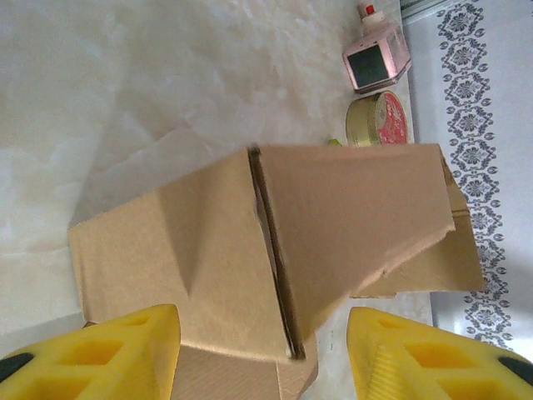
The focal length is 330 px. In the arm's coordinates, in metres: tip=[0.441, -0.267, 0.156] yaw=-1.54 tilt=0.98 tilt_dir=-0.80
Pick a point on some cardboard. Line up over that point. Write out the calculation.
Cardboard: at (258, 242)
Spot straight below the gripper: (263, 322)
Error right in the picture ≈ -0.008 m
Error up in the picture ≈ 0.023 m
Picture right, in the arm's axes = (cos(yaw), sin(yaw)) = (cos(-1.54), sin(-1.54)) = (0.031, -1.000)
Picture up, in the arm's axes = (-sin(yaw), cos(yaw)) = (1.000, 0.031)
Move = error right × picture right + error up × picture up = -0.008 × (0.031, -1.000) + 0.023 × (1.000, 0.031) = (0.023, 0.009) m
New position = tip + move = (0.441, -0.267) + (0.023, 0.009) = (0.464, -0.258) m
Distance to move = √(0.023² + 0.009²) = 0.025 m
Lined up to begin with (within 0.02 m)? 0.025 ≥ 0.02, so no
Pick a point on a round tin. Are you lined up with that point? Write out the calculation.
Round tin: at (376, 121)
Spot straight below the gripper: (263, 322)
Error right in the picture ≈ 0.288 m
Error up in the picture ≈ 0.169 m
Picture right, in the arm's axes = (cos(yaw), sin(yaw)) = (cos(-1.54), sin(-1.54)) = (0.031, -1.000)
Picture up, in the arm's axes = (-sin(yaw), cos(yaw)) = (1.000, 0.031)
Move = error right × picture right + error up × picture up = 0.288 × (0.031, -1.000) + 0.169 × (1.000, 0.031) = (0.178, -0.283) m
New position = tip + move = (0.441, -0.267) + (0.178, -0.283) = (0.619, -0.550) m
Distance to move = √(0.178² + (-0.283)²) = 0.334 m
Lined up (within 0.02 m)? 0.334 ≥ 0.02, so no
